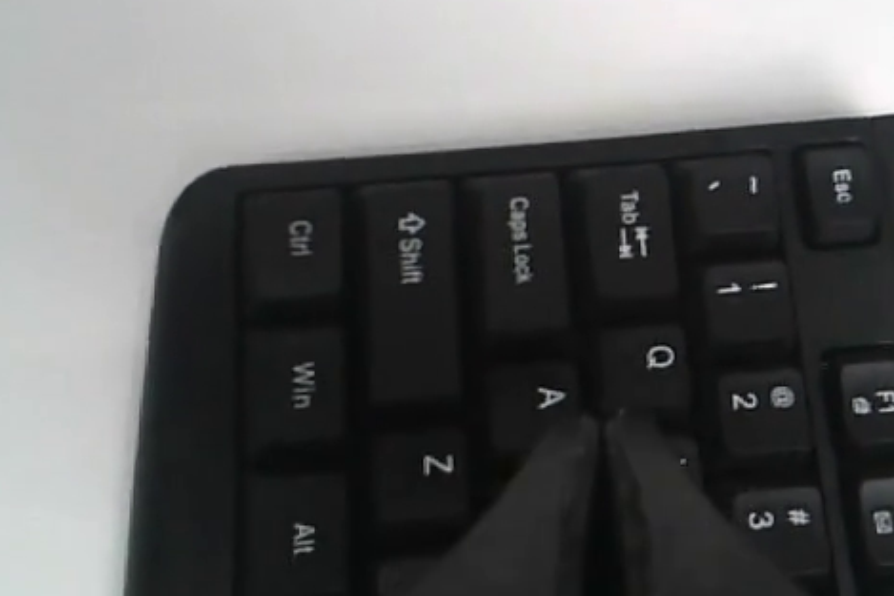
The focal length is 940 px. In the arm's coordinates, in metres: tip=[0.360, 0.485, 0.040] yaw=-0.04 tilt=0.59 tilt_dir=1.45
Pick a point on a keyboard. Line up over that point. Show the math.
Keyboard: pixel (380, 324)
Going straight down, the gripper lands at: (575, 518)
Gap right in the image ≈ -0.034 m
Gap up in the image ≈ 0.031 m
Image right, in the arm's axes = (cos(yaw), sin(yaw)) = (cos(-0.04), sin(-0.04)) = (0.999, -0.040)
Image up, in the arm's axes = (-sin(yaw), cos(yaw)) = (0.040, 0.999)
Move = gap right × image right + gap up × image up = -0.034 × (0.999, -0.040) + 0.031 × (0.040, 0.999) = (-0.033, 0.032) m
Goal = tip + move = (0.360, 0.485) + (-0.033, 0.032) = (0.327, 0.517) m
Length of the move = √((-0.033)² + 0.032²) = 0.046 m
Lined up already (within 0.02 m)? 0.046 ≥ 0.02, so no
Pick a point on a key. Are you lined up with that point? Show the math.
Key: pixel (408, 216)
Going straight down, the gripper lands at: (575, 518)
Gap right in the image ≈ -0.031 m
Gap up in the image ≈ 0.050 m
Image right, in the arm's axes = (cos(yaw), sin(yaw)) = (cos(-0.04), sin(-0.04)) = (0.999, -0.040)
Image up, in the arm's axes = (-sin(yaw), cos(yaw)) = (0.040, 0.999)
Move = gap right × image right + gap up × image up = -0.031 × (0.999, -0.040) + 0.050 × (0.040, 0.999) = (-0.029, 0.051) m
Goal = tip + move = (0.360, 0.485) + (-0.029, 0.051) = (0.331, 0.536) m
Length of the move = √((-0.029)² + 0.051²) = 0.059 m
Lined up (within 0.02 m)? 0.059 ≥ 0.02, so no
